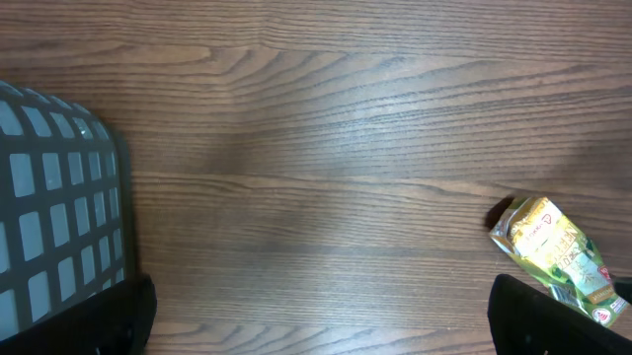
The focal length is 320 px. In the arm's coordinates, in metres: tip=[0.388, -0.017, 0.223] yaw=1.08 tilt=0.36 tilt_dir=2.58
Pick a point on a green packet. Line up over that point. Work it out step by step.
Green packet: at (540, 240)
Going straight down, the gripper lands at: (311, 189)
Offset right in the picture ≈ 0.201 m
Offset up in the picture ≈ -0.037 m
Picture right, in the arm's axes = (cos(yaw), sin(yaw)) = (cos(1.08), sin(1.08)) = (0.471, 0.882)
Picture up, in the arm's axes = (-sin(yaw), cos(yaw)) = (-0.882, 0.471)
Move = offset right · picture right + offset up · picture up = 0.201 · (0.471, 0.882) + (-0.037) · (-0.882, 0.471) = (0.127, 0.160) m
New position = tip + move = (0.388, -0.017) + (0.127, 0.160) = (0.515, 0.143) m
Length of the move = √(0.127² + 0.160²) = 0.204 m
Lined up before moving (within 0.02 m)? 0.204 ≥ 0.02, so no
